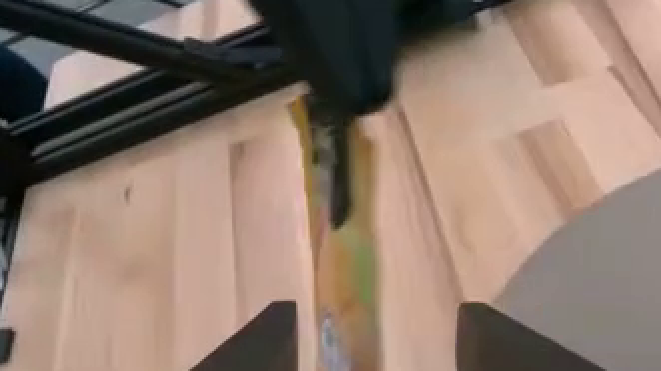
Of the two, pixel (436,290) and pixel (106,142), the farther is pixel (106,142).
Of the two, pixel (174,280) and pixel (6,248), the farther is pixel (6,248).
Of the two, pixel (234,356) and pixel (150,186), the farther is pixel (150,186).
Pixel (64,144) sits 56.4 centimetres from the camera.
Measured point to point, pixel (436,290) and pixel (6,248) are 36.2 centimetres apart.
